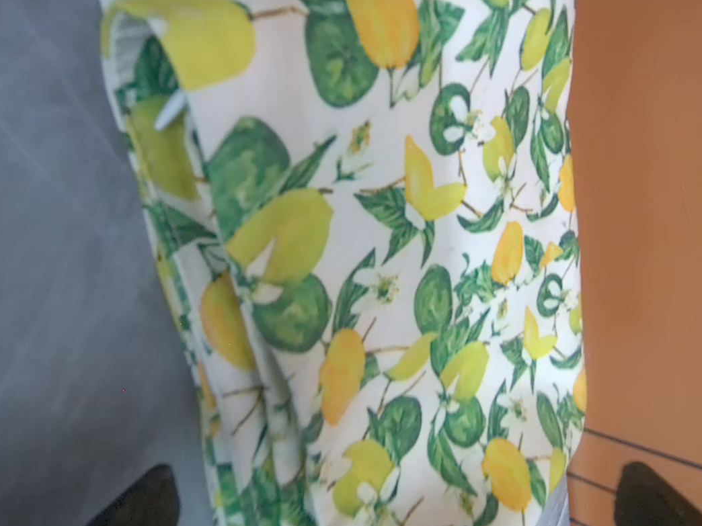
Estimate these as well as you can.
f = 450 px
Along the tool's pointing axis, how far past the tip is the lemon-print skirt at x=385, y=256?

Around 2.0 in

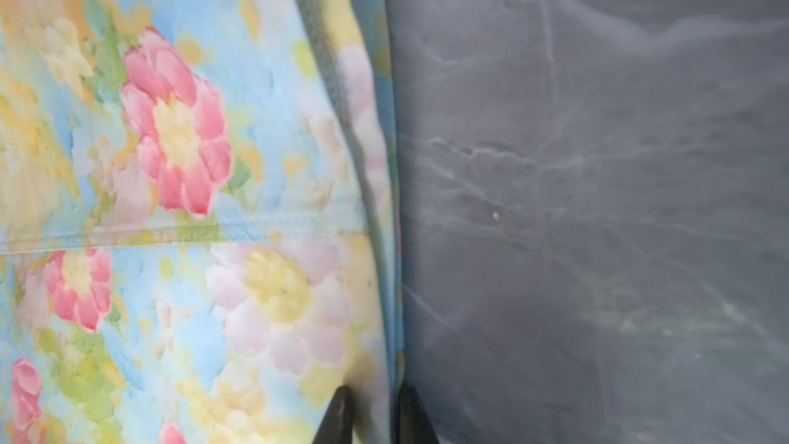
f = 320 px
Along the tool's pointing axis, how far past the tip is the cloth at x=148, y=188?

Around 1.6 in

